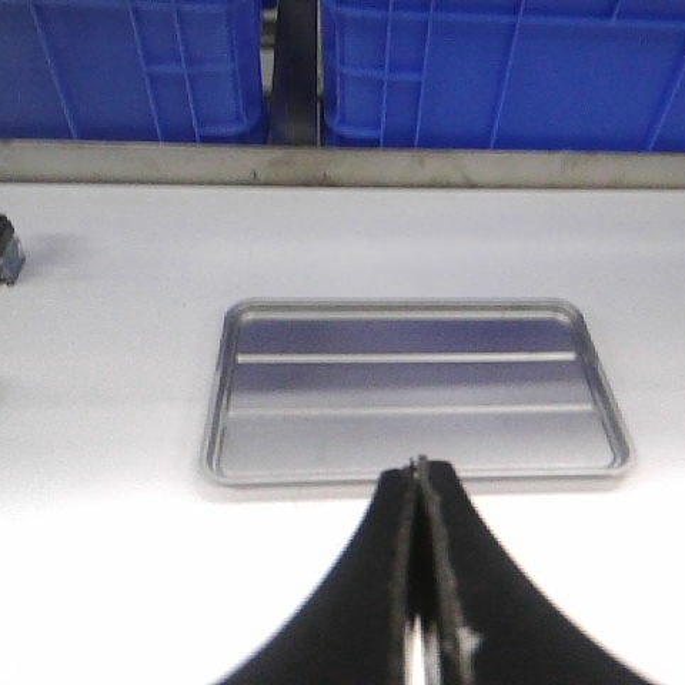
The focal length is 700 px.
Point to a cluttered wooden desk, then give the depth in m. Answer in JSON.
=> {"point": null, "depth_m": null}
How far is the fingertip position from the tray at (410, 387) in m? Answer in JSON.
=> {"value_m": 0.309}
